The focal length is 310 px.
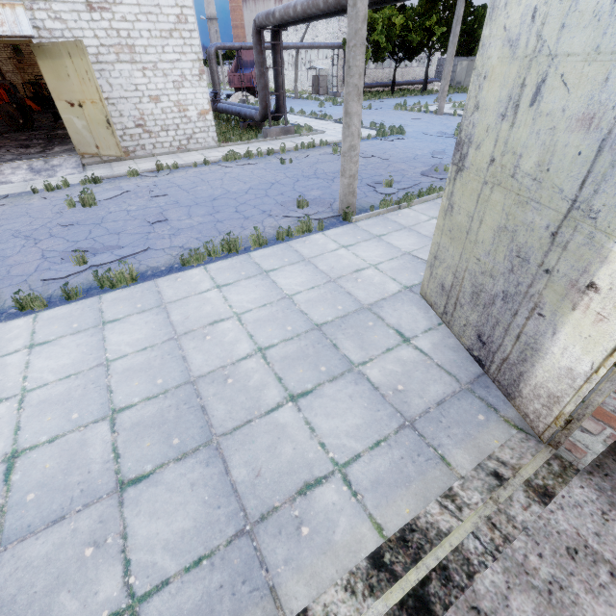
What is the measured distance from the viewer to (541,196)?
9.49ft

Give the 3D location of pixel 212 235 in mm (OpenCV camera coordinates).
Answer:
(-2434, -1847, 7828)

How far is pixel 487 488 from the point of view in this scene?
2971mm

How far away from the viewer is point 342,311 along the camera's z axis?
5277 millimetres

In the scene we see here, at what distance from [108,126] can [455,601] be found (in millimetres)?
16977

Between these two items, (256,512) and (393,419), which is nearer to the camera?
(256,512)

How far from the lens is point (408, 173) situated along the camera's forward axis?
1169 centimetres

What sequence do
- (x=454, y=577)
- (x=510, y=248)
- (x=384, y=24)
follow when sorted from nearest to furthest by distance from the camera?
(x=454, y=577), (x=510, y=248), (x=384, y=24)

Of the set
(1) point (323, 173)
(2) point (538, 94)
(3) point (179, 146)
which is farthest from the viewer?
(3) point (179, 146)

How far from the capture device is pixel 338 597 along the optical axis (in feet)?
7.95

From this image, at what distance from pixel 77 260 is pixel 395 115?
84.5 feet

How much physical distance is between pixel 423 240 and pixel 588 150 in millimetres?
4903

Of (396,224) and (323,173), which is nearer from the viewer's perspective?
(396,224)

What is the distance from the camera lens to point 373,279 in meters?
6.03

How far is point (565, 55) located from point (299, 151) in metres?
14.1

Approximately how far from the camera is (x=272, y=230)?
7961mm

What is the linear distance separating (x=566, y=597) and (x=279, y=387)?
312cm

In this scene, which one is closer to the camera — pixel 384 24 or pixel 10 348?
pixel 10 348

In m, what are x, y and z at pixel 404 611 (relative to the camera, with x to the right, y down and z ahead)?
(0.72, 2.27, 2.30)

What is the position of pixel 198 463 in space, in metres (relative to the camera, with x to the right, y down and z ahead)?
(-1.17, 1.67, 3.31)

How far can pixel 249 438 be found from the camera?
3.51 metres

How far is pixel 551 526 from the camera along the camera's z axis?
2.69 metres

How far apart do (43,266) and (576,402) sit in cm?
938
